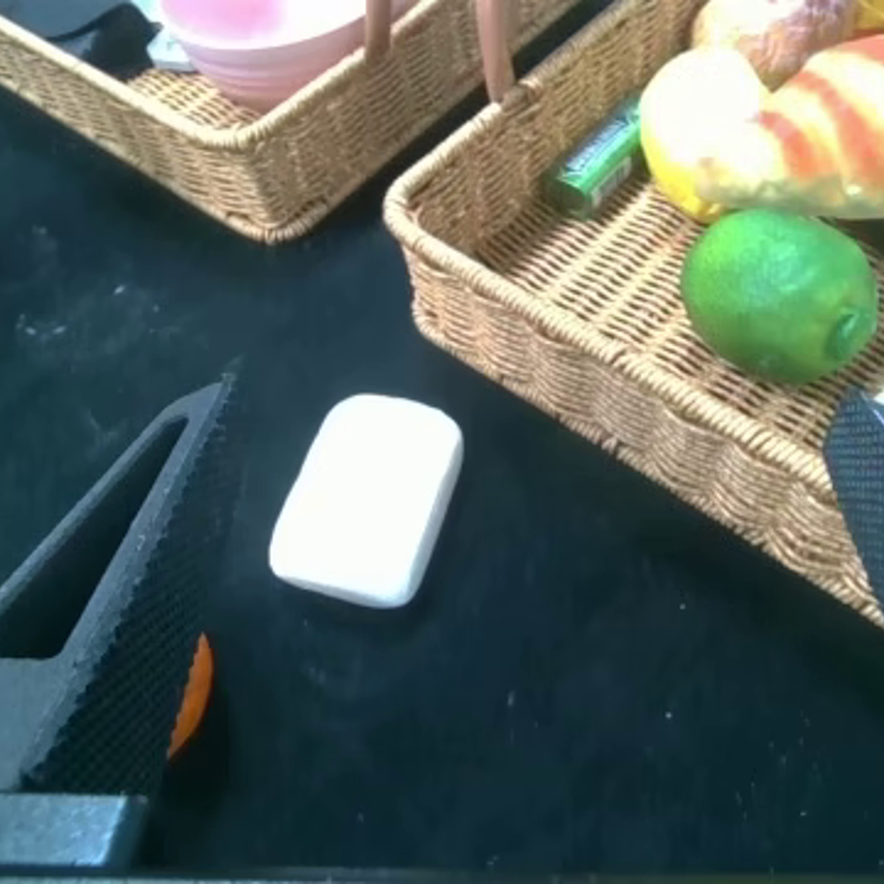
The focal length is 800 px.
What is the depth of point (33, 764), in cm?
6.9
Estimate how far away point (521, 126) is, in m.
0.38
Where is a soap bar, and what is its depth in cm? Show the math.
Location: (362, 516)
Edges: (335, 594), (399, 401)
Size in pixels = sqrt((399 - 335)**2 + (594 - 401)**2) = 203 px
True size ~ 8.5 cm
Distance from the camera = focal length * true size / size in pixels = 800 * 8.5 / 203 = 33.5 cm
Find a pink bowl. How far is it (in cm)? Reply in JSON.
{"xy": [263, 45], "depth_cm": 40.9}
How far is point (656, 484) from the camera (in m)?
0.33
